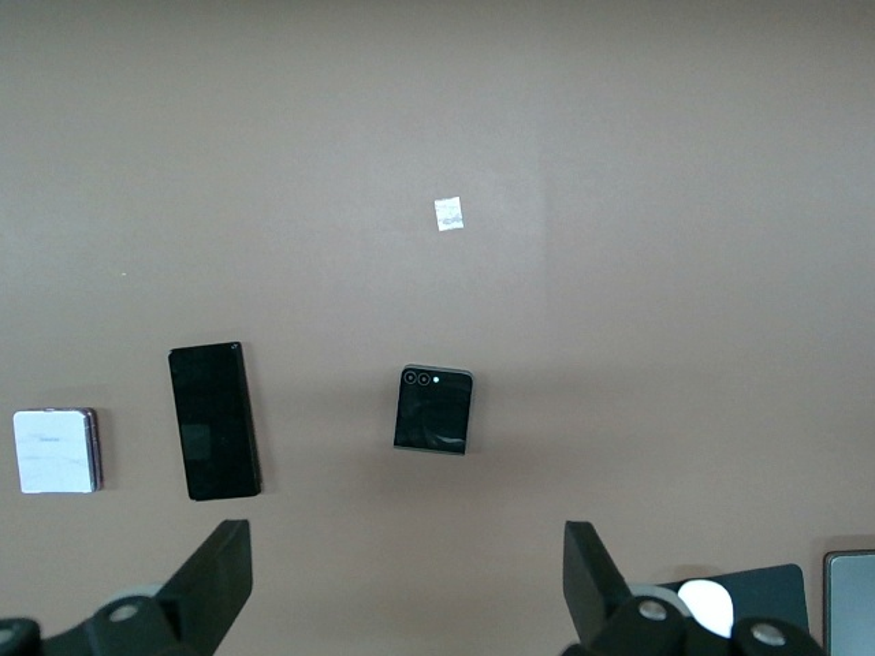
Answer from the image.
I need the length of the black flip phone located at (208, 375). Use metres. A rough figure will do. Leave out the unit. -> 0.16
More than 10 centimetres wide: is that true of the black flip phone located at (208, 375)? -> no
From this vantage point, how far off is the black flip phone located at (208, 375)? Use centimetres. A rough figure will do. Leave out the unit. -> 53
